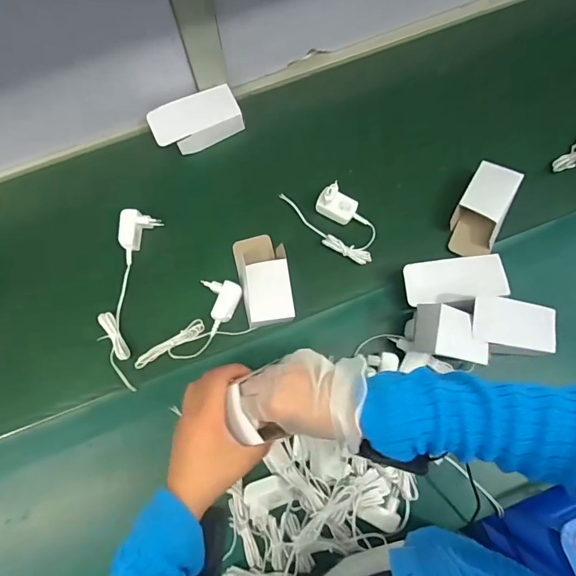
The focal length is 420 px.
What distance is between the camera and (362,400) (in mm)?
341

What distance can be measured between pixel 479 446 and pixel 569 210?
53.8cm

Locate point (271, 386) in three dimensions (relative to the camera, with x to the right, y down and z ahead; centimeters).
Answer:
(-1.4, 8.4, 35.7)

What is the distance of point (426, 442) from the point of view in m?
0.332

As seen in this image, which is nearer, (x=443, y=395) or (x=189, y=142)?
(x=443, y=395)

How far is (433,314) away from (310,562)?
14.45 inches

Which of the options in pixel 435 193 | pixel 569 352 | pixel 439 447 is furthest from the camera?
pixel 569 352

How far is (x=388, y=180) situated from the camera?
2.270 ft

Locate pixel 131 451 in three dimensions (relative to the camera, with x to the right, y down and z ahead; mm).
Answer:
(-227, 236, 605)

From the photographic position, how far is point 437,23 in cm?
76.6

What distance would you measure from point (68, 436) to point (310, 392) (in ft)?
1.427

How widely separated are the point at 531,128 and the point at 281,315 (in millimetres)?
526

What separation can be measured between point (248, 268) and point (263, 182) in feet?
0.738

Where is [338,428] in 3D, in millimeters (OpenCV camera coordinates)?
(41, 114, 340)

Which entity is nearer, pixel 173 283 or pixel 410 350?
pixel 410 350

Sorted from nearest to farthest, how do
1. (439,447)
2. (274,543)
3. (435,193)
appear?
(439,447) < (274,543) < (435,193)

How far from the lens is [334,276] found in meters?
0.761

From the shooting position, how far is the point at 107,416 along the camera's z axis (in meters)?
0.604

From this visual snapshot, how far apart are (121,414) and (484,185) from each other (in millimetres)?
644

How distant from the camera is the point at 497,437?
12.35 inches

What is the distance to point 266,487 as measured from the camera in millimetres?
558

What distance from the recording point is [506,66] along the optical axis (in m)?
0.728

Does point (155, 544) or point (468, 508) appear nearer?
point (155, 544)
